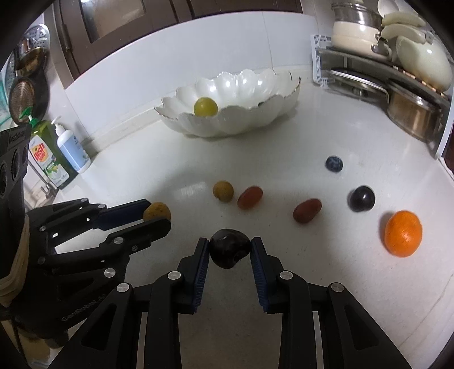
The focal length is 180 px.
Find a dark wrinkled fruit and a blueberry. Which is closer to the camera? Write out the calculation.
Dark wrinkled fruit: at (229, 245), depth: about 11.1 cm
Blueberry: at (334, 164), depth: about 18.2 cm
Compare the depths: 11.1 < 18.2
Answer: dark wrinkled fruit
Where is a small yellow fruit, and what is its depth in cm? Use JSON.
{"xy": [158, 209], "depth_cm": 14.0}
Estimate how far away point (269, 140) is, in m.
0.253
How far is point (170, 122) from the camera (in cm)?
24.9
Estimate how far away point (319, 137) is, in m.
0.239
